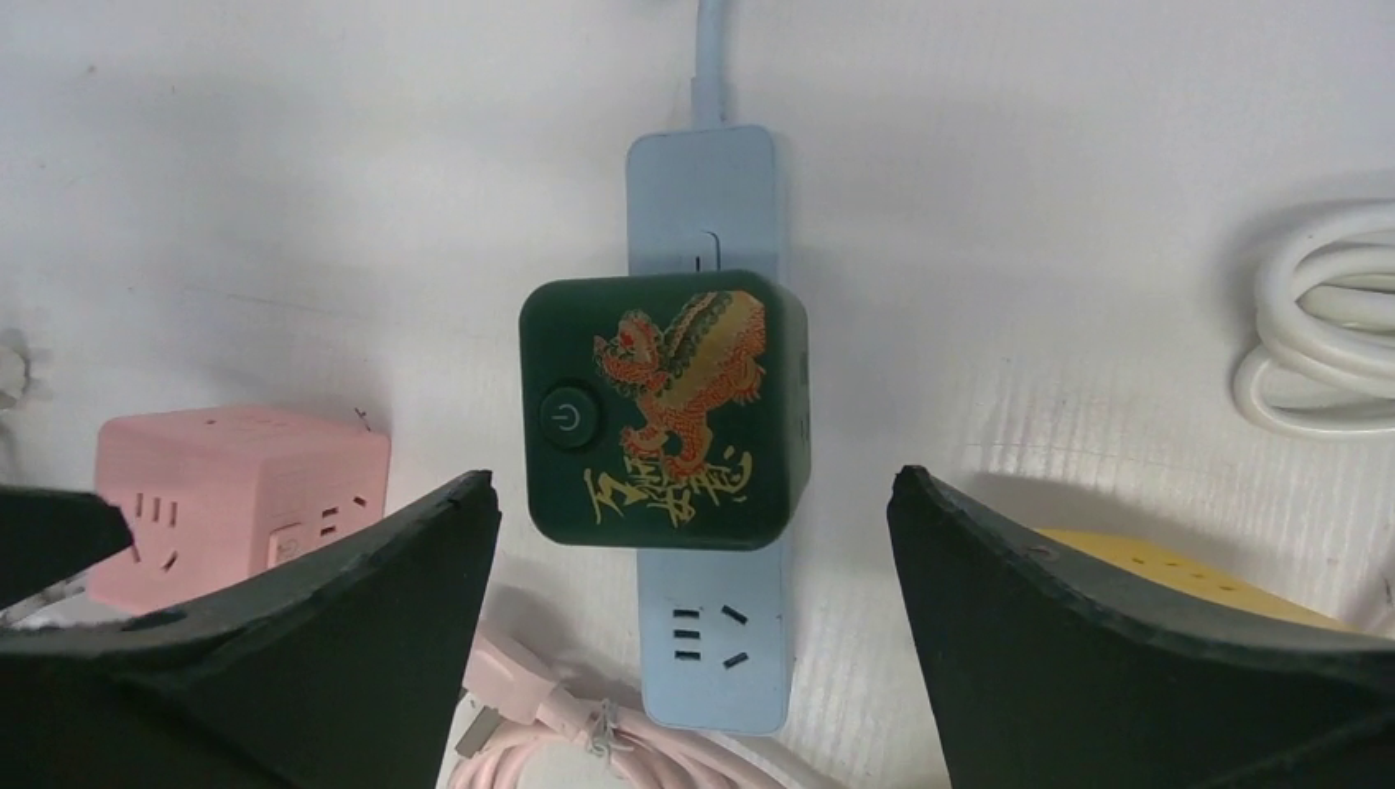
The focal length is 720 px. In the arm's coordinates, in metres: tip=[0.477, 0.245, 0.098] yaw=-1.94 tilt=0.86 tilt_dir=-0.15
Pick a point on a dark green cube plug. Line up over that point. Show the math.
Dark green cube plug: pixel (667, 411)
Where the gripper would land: (690, 476)
Gap right in the picture: about -0.003 m
Gap up in the picture: about 0.014 m
Picture right, in the arm's axes = (cos(yaw), sin(yaw)) = (cos(-1.94), sin(-1.94)) = (-0.361, -0.933)
Picture up, in the arm's axes = (-sin(yaw), cos(yaw)) = (0.933, -0.361)
Move = gap right * picture right + gap up * picture up = -0.003 * (-0.361, -0.933) + 0.014 * (0.933, -0.361) = (0.014, -0.002) m
New position = tip + move = (0.477, 0.245) + (0.014, -0.002) = (0.491, 0.243) m
Length of the move = sqrt(0.014^2 + (-0.002)^2) = 0.014 m
Lined up before the move (within 0.02 m)? 0.014 < 0.02, so yes
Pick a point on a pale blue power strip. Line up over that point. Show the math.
Pale blue power strip: pixel (708, 658)
Where the gripper would land: (690, 476)
Gap right in the picture: about -0.009 m, after correcting for the viewing angle (in raw pixels, the point is right of the landing spot)
Gap up in the picture: about -0.062 m
Picture right, in the arm's axes = (cos(yaw), sin(yaw)) = (cos(-1.94), sin(-1.94)) = (-0.361, -0.933)
Picture up, in the arm's axes = (-sin(yaw), cos(yaw)) = (0.933, -0.361)
Move = gap right * picture right + gap up * picture up = -0.009 * (-0.361, -0.933) + (-0.062) * (0.933, -0.361) = (-0.055, 0.031) m
New position = tip + move = (0.477, 0.245) + (-0.055, 0.031) = (0.422, 0.276) m
Length of the move = sqrt((-0.055)^2 + 0.031^2) = 0.063 m
Lined up before the move (within 0.02 m)? 0.063 >= 0.02, so no
